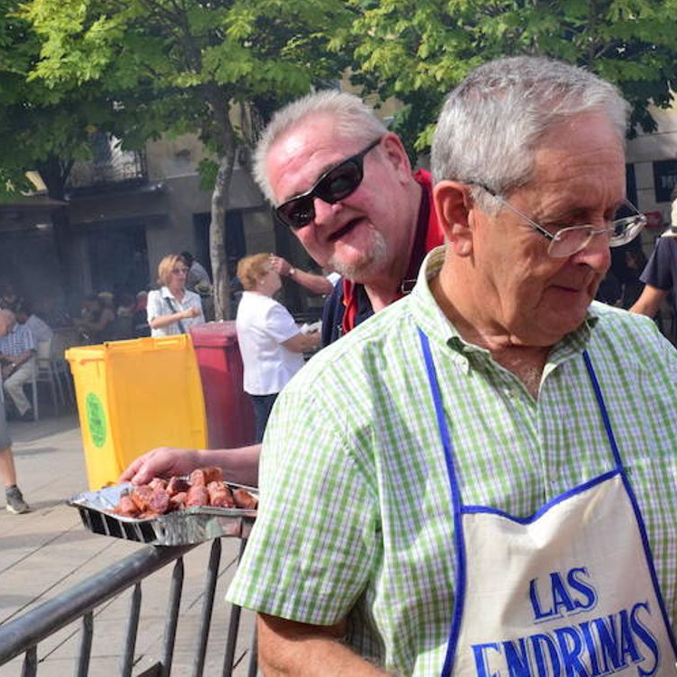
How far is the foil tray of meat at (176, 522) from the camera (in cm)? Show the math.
Edge pixels: (69, 501), (246, 536)
Real size ~ 37.3 cm
Size in pixels = sqrt((246 - 69)**2 + (536 - 501)**2) = 180 px
Focal length ~ 1350 px
Depth = focal length * real size / size in pixels = 1350 * 37.3 / 180 = 279.7 cm
